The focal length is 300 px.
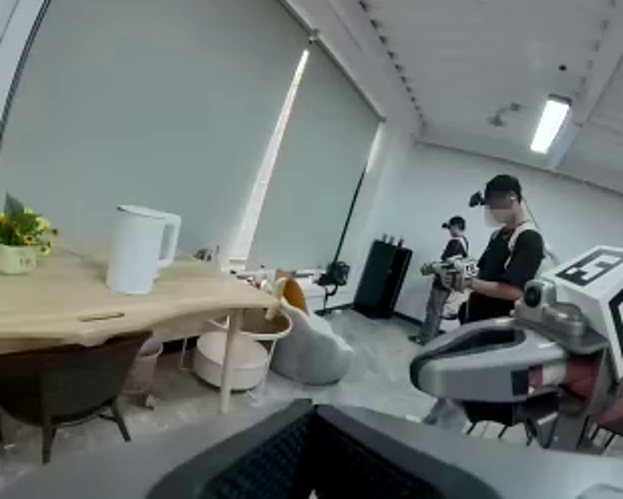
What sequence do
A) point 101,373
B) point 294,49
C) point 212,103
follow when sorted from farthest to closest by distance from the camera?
1. point 294,49
2. point 212,103
3. point 101,373

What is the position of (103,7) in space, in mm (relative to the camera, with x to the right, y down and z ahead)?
(-972, -1148, 1037)

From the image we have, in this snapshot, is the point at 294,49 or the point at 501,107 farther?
the point at 501,107

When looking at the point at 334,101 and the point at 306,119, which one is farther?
the point at 334,101

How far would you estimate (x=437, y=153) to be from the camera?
4151 mm

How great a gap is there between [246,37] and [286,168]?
1048 mm

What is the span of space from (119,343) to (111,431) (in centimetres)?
78.4

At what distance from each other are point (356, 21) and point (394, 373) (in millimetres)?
3032

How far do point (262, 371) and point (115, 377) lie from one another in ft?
3.428

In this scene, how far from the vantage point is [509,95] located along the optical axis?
8.415 feet

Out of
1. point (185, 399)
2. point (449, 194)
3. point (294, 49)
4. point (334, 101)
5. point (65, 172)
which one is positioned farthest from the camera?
point (449, 194)

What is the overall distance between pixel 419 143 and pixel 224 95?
10.994ft

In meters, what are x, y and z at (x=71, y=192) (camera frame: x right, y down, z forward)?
(-1.145, -0.280, 1.217)

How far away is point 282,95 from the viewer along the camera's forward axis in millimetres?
2204

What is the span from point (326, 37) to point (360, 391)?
9.336 ft

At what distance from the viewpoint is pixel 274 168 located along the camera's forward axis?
2.367m

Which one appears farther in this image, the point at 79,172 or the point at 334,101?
the point at 334,101

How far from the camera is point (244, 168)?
2.117 metres

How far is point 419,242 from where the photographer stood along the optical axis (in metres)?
4.048

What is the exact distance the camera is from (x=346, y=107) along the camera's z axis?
2967mm

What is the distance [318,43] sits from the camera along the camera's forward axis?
2.323 m

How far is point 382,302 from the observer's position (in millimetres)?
3924

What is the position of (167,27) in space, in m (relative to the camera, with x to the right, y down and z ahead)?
(-0.767, -1.198, 1.333)
